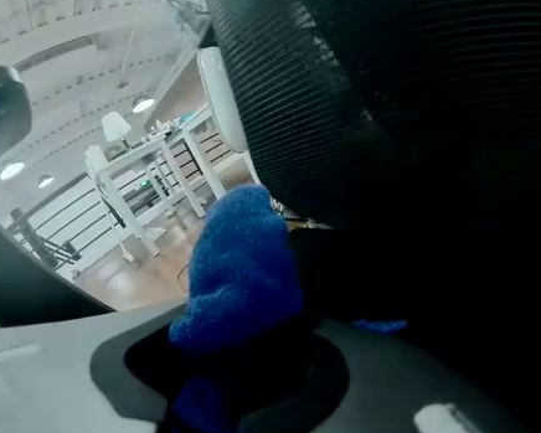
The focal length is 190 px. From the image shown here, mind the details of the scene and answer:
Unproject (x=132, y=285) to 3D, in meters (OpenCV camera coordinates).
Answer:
(-0.862, 0.467, 0.955)

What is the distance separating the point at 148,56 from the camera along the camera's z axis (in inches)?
99.55

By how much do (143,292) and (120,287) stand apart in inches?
11.76

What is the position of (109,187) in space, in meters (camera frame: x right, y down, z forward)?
(-1.024, -0.183, 0.920)

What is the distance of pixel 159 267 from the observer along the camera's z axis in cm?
105.2

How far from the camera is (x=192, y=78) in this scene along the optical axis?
10.738 feet

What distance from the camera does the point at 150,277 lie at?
98.2 centimetres

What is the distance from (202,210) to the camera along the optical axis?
148.0 centimetres

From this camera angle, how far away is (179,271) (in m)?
0.96

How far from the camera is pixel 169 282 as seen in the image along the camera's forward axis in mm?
890

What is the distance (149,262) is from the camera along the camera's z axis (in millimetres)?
1148

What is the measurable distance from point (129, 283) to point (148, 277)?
172 millimetres

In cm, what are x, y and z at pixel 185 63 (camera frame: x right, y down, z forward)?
(-164.8, -331.1, 303.2)

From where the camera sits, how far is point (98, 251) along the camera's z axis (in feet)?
5.38
